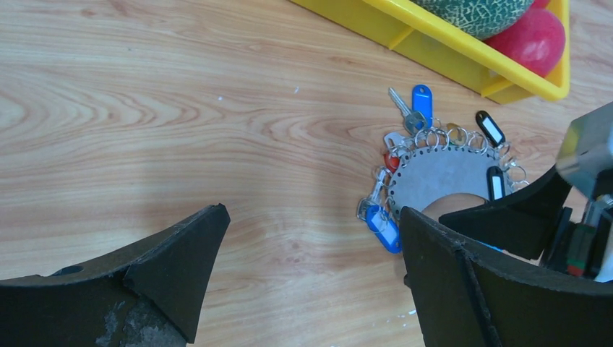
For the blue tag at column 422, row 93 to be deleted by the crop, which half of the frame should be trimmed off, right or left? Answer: right
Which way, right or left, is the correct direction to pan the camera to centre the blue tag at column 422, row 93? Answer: right
